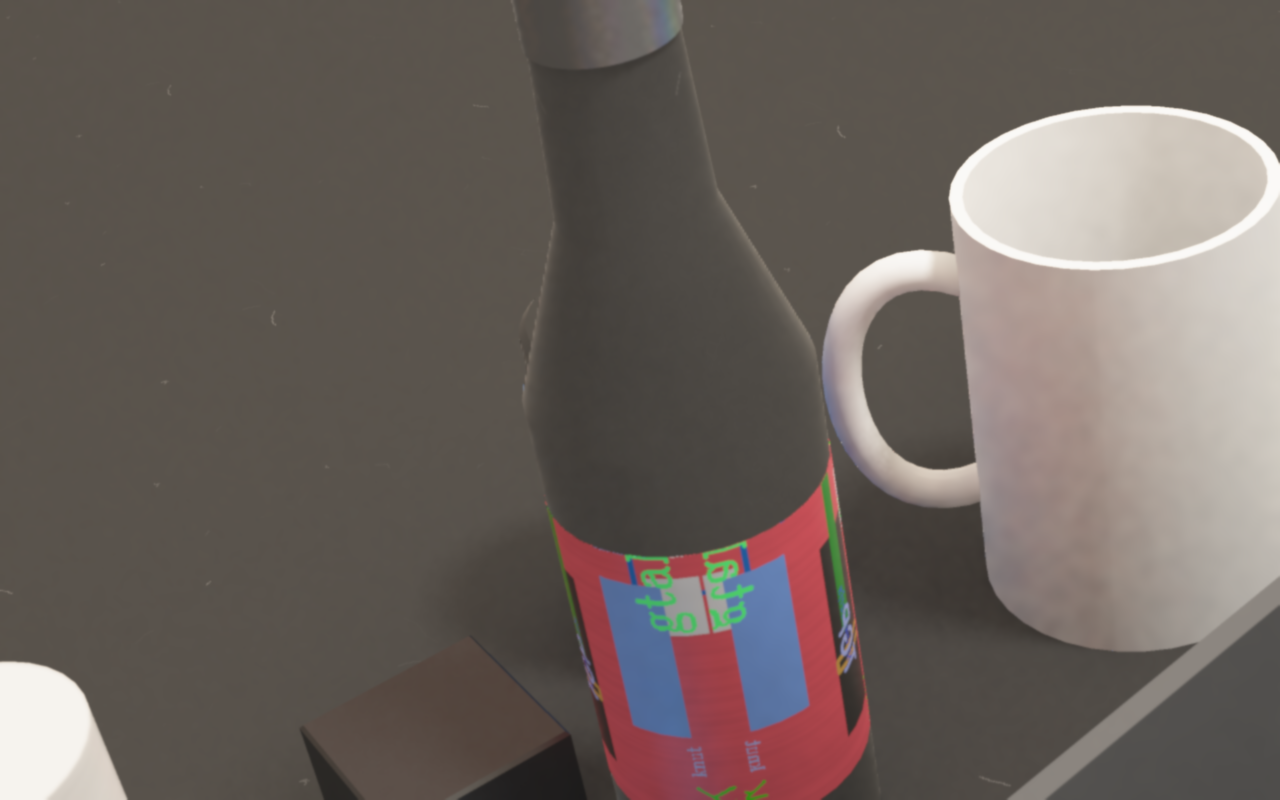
**Question:** distance from the mug at 1103,371 to the point at 825,517? Round it.
**Answer:** Around 4 inches, point to point.

**Question:** I want to know how far the mug at 1103,371 is from the camera. Round it.
**Answer:** Depth: 20 inches.

**Question:** which one is more distant the point at 1017,566 or the point at 502,138
**Answer:** I'd go with the point at 502,138.

**Question:** Work out which of the point at 825,517 and the point at 946,237 is closer to the camera.
**Answer:** The closer one is the point at 825,517.

**Question:** Work out how far the point at 506,10 is from the camera's viewpoint. Round it.
**Answer:** Depth: 37 inches.

